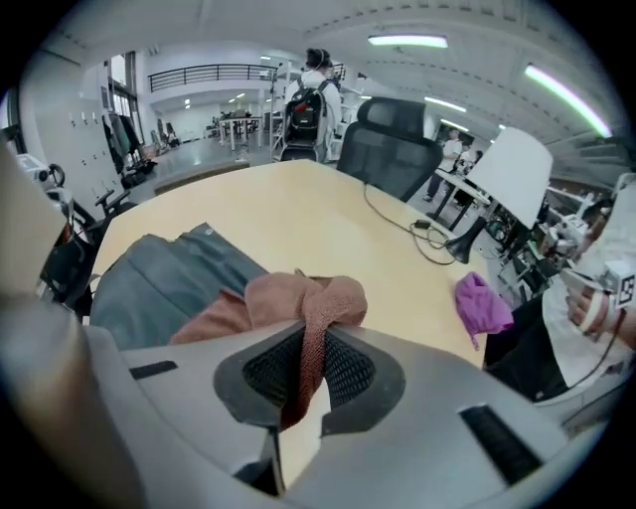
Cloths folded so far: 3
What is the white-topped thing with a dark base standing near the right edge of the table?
It is a table lamp with a white shade.

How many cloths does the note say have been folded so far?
The note says 3 cloths have been folded so far.

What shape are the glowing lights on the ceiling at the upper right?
They are long, narrow strips.

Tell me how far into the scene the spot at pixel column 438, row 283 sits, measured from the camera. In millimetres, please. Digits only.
282

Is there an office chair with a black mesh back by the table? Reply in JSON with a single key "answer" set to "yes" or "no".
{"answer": "yes"}

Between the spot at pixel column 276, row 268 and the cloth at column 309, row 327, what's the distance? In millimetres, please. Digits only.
183

